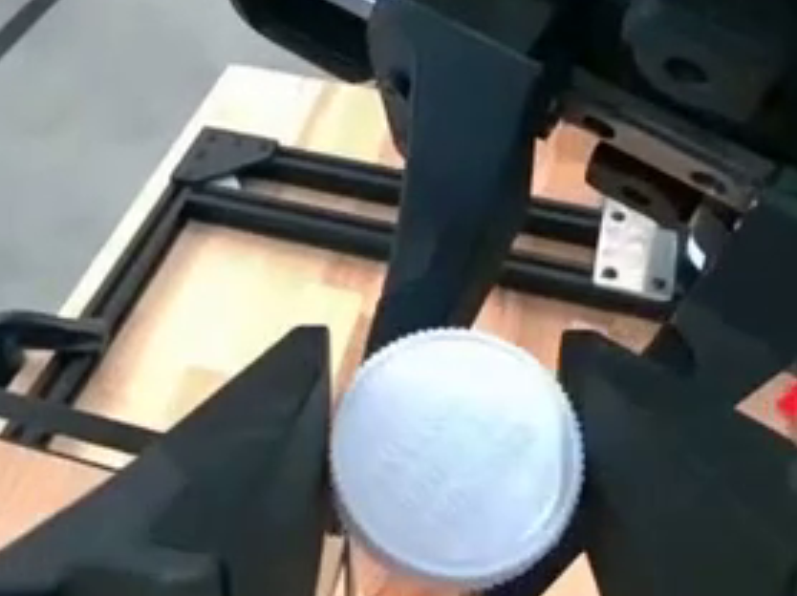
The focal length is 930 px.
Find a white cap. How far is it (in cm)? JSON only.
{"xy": [454, 428], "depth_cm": 9.4}
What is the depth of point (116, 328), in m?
0.578
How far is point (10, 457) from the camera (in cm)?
35.3
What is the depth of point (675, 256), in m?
0.598
